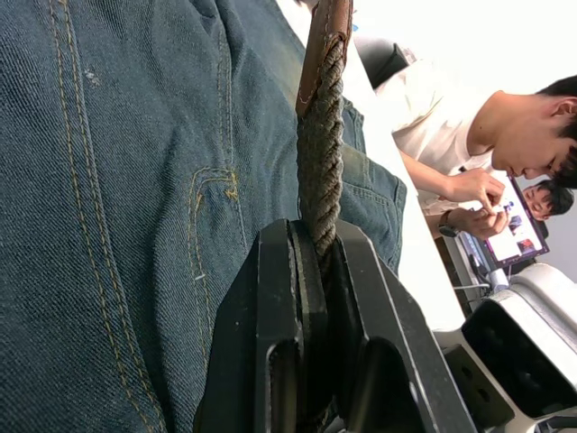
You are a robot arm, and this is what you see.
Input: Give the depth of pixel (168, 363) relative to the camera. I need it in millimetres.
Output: about 131 millimetres
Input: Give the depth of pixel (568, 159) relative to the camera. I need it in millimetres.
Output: about 769 millimetres
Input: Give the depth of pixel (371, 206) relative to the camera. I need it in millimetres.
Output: about 345 millimetres
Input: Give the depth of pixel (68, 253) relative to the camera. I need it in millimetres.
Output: about 121 millimetres
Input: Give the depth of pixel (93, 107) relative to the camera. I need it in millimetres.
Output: about 147 millimetres
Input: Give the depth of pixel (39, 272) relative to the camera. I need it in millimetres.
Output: about 112 millimetres
